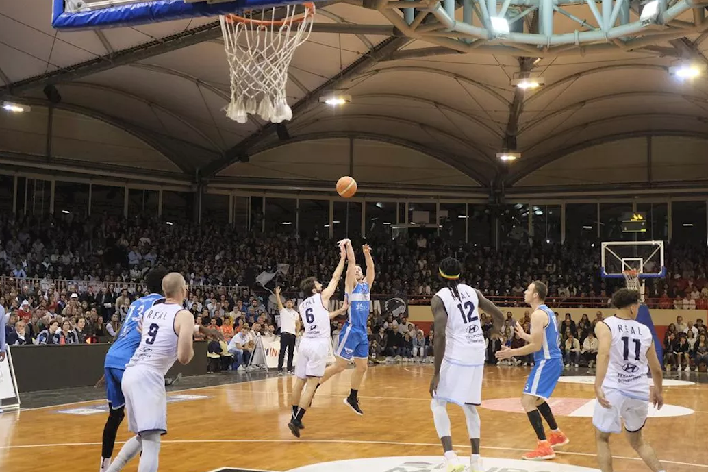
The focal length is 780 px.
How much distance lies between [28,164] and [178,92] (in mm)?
6376

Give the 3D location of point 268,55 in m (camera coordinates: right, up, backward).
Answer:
(-1.41, 2.97, -13.01)

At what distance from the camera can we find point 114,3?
23.7ft

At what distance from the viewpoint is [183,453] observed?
8101 mm

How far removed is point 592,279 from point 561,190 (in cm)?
483

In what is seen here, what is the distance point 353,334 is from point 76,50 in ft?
45.9

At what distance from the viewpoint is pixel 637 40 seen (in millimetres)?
16069

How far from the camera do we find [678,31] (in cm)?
1519

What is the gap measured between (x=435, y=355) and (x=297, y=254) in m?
25.8

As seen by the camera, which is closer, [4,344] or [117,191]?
[4,344]

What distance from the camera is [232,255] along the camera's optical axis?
30.9 metres

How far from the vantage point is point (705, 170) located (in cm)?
3106

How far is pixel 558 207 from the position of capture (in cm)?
3464

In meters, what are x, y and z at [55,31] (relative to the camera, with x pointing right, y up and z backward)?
(-7.27, 4.97, -19.40)

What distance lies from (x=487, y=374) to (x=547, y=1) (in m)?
9.29

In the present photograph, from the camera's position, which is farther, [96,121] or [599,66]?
[96,121]

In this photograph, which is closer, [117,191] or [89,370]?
[89,370]

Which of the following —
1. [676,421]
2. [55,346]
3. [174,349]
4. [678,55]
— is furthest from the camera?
[678,55]

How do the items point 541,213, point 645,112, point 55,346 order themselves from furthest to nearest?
point 541,213
point 645,112
point 55,346

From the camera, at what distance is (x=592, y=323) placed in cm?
2625

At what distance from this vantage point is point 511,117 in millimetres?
26401

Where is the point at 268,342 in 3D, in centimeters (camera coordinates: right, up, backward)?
(-225, -281, -2080)

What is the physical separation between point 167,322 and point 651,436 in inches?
266
